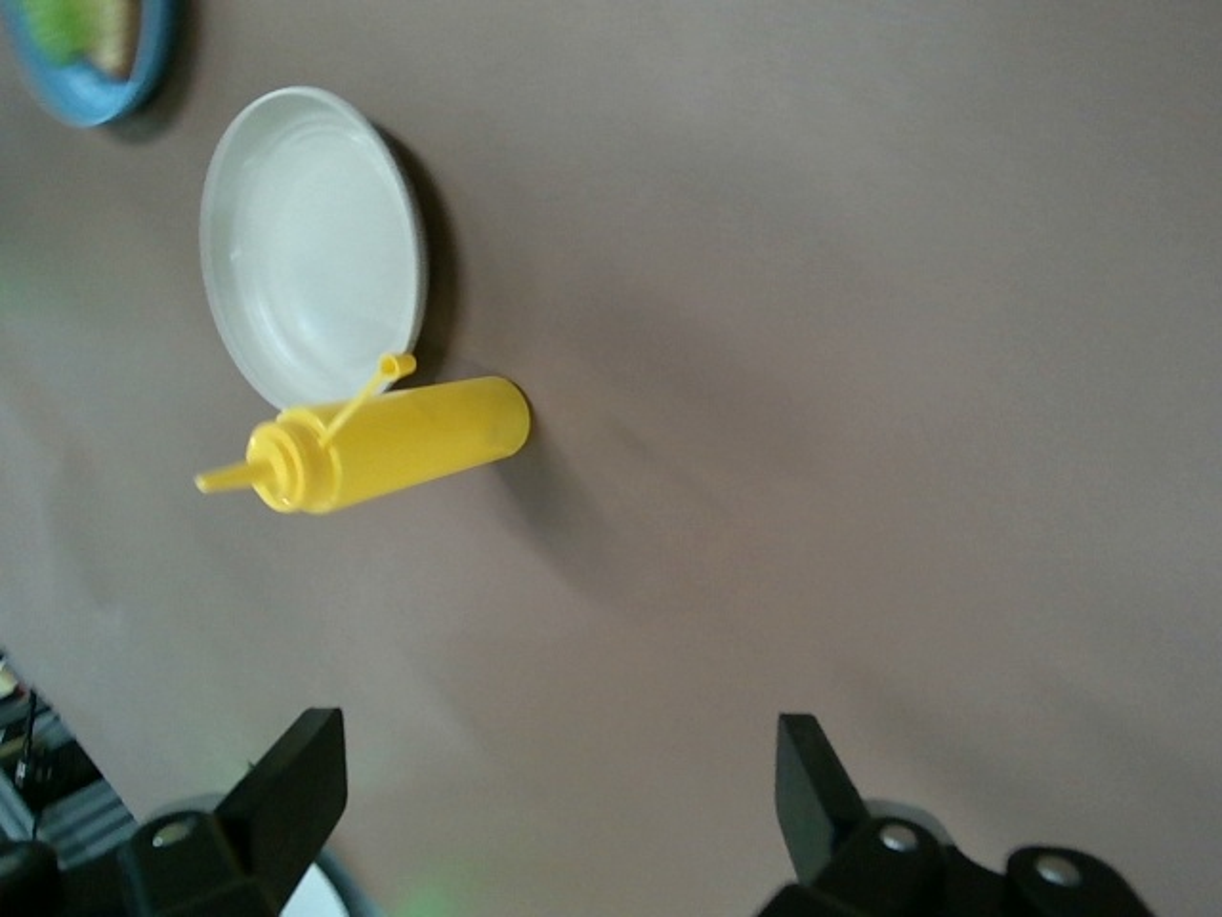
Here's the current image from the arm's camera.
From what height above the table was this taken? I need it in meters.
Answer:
0.331 metres
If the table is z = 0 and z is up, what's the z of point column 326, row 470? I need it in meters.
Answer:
0.139 metres
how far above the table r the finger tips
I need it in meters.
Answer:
0.210 metres
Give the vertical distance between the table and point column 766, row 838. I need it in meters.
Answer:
0.000 metres
